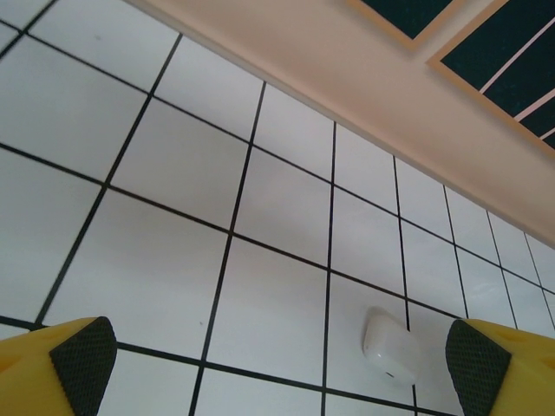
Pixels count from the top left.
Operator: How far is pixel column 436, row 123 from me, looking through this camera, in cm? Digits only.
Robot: 45.6
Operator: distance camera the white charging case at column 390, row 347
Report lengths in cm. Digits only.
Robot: 28.8
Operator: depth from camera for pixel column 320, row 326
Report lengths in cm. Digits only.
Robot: 28.6
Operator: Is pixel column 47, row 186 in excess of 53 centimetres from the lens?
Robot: No
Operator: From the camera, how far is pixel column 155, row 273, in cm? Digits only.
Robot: 23.6
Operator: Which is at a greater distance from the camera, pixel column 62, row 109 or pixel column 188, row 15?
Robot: pixel column 188, row 15
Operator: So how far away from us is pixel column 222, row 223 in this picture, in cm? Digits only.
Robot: 28.1
